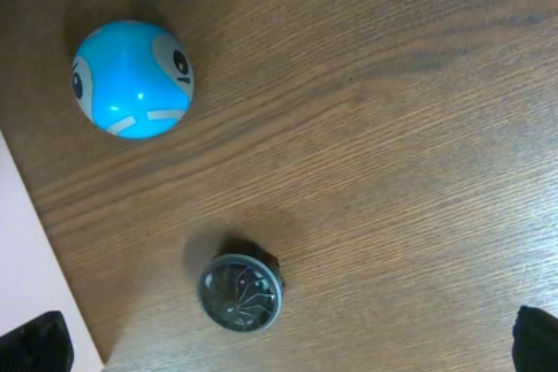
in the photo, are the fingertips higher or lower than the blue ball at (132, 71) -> lower
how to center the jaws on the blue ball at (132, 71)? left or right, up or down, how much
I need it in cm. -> 7.0 left and 3.1 up
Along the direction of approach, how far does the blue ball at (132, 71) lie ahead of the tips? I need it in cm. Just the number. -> 13.4
